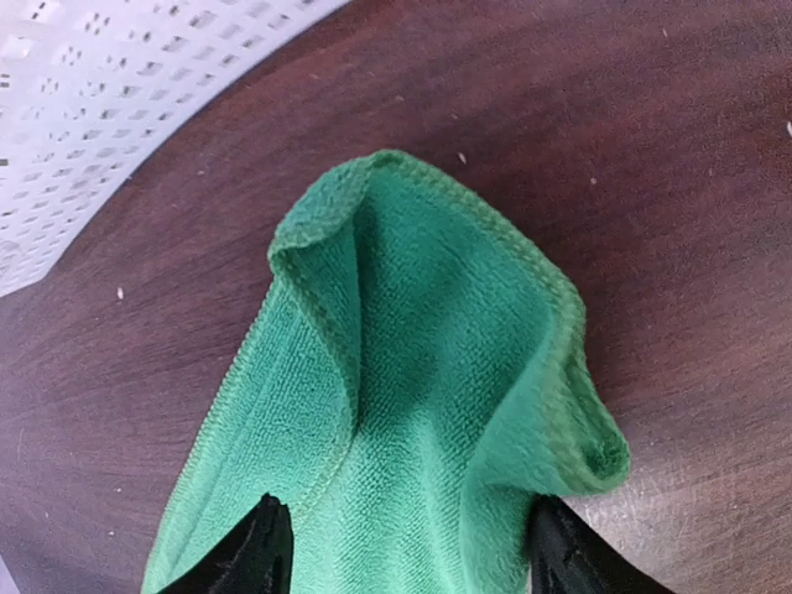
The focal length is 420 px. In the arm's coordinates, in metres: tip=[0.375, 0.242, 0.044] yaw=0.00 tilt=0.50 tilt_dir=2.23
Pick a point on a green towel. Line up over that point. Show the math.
Green towel: pixel (405, 395)
Spot straight below the gripper: (432, 482)
Error right in the picture ≈ -0.008 m
Error up in the picture ≈ 0.025 m
Picture right, in the arm's axes = (cos(yaw), sin(yaw)) = (cos(0.00), sin(0.00)) = (1.000, 0.000)
Picture up, in the arm's axes = (-sin(yaw), cos(yaw)) = (0.000, 1.000)
Move = error right × picture right + error up × picture up = -0.008 × (1.000, 0.000) + 0.025 × (0.000, 1.000) = (-0.008, 0.025) m
Target = tip + move = (0.375, 0.242) + (-0.008, 0.025) = (0.367, 0.267) m
Length of the move = √((-0.008)² + 0.025²) = 0.026 m
Lined up to begin with (within 0.02 m)? 0.026 ≥ 0.02, so no
